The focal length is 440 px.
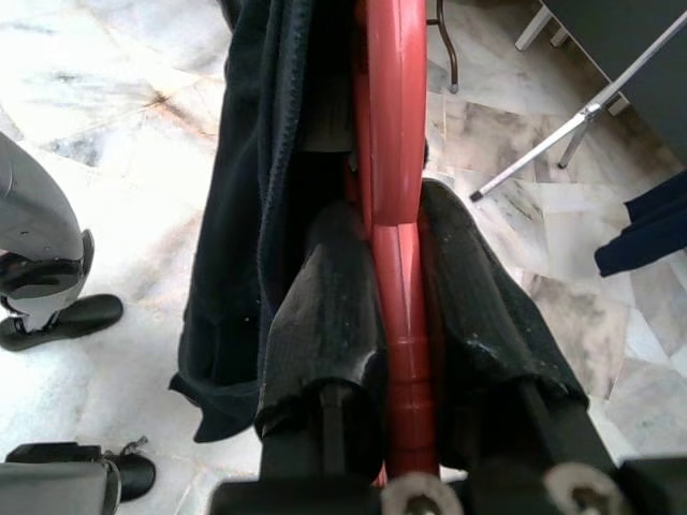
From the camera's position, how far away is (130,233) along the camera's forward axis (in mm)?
888

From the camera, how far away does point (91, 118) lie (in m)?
0.985

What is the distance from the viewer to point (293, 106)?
0.265 ft

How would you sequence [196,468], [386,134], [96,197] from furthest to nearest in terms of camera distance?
[96,197], [196,468], [386,134]

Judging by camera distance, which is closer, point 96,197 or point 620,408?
point 96,197

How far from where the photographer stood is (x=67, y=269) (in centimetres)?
45.9

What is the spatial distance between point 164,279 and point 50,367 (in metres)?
0.237

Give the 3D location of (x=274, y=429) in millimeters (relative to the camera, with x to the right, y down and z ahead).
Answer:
(-10, 26, 64)

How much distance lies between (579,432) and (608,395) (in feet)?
4.080

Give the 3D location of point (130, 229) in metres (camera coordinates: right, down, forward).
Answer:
(-0.434, -0.041, 0.893)

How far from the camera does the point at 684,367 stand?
121.6cm

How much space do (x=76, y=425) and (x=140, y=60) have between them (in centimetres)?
86.1

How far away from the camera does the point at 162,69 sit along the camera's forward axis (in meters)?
1.109

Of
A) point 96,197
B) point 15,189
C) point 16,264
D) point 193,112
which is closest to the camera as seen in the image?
point 15,189

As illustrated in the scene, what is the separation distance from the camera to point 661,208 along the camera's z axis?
1045 mm

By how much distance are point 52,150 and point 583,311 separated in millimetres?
1356

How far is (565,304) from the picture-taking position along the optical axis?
1.183m

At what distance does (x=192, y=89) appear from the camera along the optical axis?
1.108 metres

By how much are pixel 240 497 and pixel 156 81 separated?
47.78 inches

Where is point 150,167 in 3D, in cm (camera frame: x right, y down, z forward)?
(-42.6, -18.1, 96.9)

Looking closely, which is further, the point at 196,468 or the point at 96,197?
the point at 96,197

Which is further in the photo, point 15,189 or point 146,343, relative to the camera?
point 146,343

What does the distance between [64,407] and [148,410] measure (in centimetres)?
13.0
